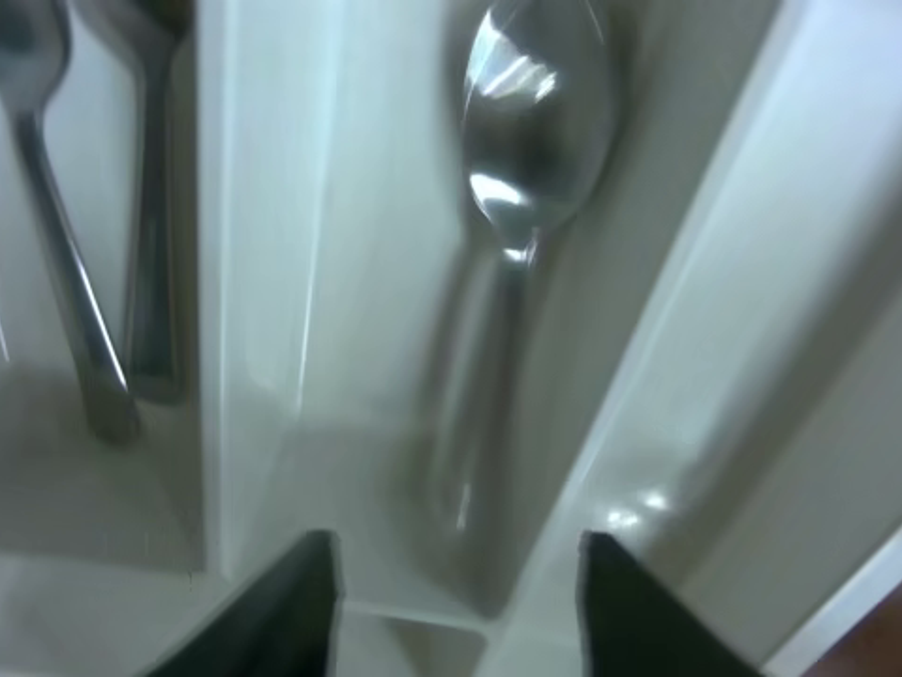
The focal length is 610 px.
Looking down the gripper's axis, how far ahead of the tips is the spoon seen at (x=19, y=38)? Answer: About 10.0 cm.
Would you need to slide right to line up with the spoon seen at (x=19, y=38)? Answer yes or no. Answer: No.
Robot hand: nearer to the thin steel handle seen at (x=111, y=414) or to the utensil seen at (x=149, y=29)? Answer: The utensil.
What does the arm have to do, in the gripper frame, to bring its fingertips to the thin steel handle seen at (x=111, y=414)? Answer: Left: 12.4 cm, down: 4.6 cm, forward: 11.6 cm.
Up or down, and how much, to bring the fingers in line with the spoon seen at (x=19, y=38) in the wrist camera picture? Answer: Up: 7.6 cm.
